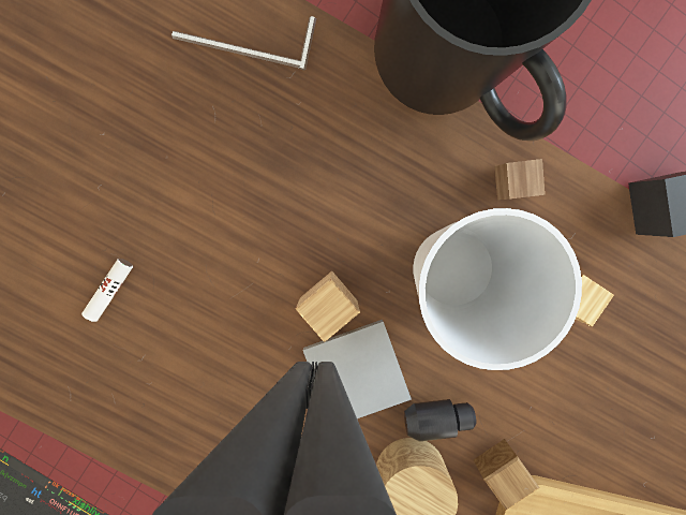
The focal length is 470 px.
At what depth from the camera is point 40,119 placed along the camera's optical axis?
30.0 cm

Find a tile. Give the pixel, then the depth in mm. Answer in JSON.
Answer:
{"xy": [364, 367], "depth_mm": 311}

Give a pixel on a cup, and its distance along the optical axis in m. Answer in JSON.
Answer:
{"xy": [497, 288], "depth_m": 0.295}

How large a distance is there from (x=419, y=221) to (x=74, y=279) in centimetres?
23.3

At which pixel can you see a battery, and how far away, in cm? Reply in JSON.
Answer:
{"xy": [107, 290], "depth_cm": 30.0}

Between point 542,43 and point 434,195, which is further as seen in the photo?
point 434,195

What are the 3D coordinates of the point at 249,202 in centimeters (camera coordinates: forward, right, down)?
(30.6, -6.2, -3.6)

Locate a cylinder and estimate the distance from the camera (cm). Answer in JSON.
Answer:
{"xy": [417, 479], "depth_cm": 28.7}

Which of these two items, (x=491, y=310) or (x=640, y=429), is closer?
(x=491, y=310)

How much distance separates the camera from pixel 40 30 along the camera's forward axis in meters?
0.294

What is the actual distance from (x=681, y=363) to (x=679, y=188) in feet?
0.417

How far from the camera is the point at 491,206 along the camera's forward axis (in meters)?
0.308

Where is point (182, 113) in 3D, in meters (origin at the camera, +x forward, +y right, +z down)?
(0.300, -0.103, -0.093)

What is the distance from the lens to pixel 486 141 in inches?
11.95

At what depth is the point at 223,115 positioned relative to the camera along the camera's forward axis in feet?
0.986

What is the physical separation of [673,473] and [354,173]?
1.005 ft

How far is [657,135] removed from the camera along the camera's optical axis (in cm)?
30.5

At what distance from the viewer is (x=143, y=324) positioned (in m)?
0.313

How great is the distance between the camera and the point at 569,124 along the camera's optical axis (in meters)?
0.303

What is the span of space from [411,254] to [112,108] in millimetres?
216

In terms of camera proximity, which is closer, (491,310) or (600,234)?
(491,310)

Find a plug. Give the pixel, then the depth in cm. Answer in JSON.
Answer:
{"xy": [438, 420], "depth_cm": 29.7}

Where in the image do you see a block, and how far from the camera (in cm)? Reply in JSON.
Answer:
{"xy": [328, 306], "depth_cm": 27.3}
